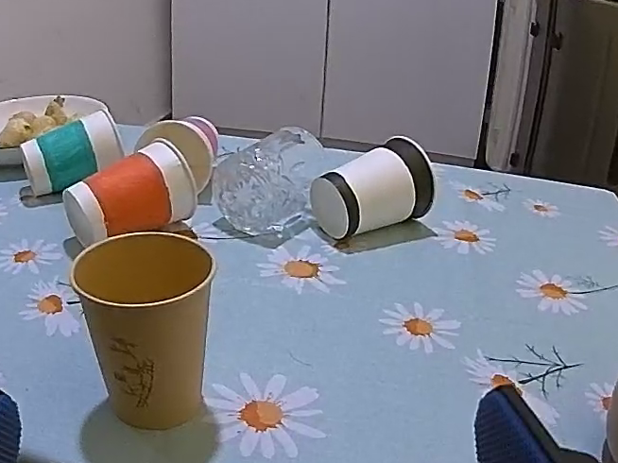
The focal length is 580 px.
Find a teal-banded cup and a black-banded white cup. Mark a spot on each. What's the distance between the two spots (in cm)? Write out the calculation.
Teal-banded cup: pixel (72, 160), depth ~ 52.6 cm
Black-banded white cup: pixel (374, 186), depth ~ 45.9 cm
Difference across the image ~ 26.8 cm
Depth difference = 52.6 - 45.9 = 6.7 cm
Straight-line distance = sqrt(difference across the image**2 + depth difference**2) = sqrt(26.8**2 + 6.7**2) = 27.6 cm
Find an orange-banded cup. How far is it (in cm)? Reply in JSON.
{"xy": [130, 200], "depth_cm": 44.0}
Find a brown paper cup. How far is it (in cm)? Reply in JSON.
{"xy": [147, 330], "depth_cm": 25.5}
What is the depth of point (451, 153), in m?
1.718
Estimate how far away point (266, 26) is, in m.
1.698
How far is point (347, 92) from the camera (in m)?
1.725
